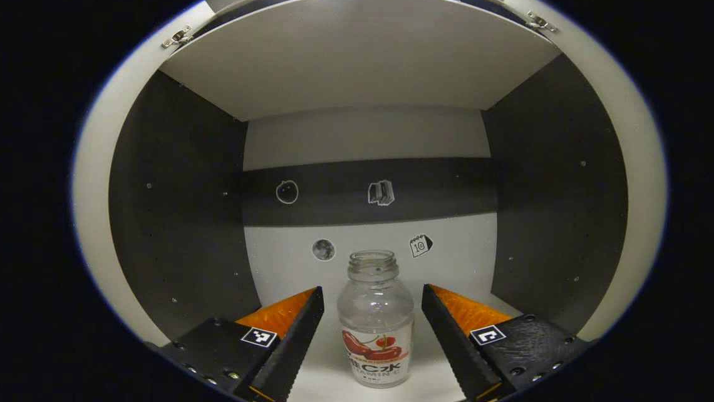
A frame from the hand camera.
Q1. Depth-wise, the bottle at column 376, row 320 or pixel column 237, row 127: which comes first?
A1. The closer one is the bottle at column 376, row 320.

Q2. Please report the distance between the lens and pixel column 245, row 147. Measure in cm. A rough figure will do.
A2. Maybe 36cm.

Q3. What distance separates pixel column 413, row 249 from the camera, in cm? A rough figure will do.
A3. It's 35cm away.

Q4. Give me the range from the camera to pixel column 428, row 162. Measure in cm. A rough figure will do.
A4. 35cm.

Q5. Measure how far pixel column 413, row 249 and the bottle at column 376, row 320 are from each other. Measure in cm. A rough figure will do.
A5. It's about 25cm.

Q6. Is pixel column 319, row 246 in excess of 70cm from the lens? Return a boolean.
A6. False

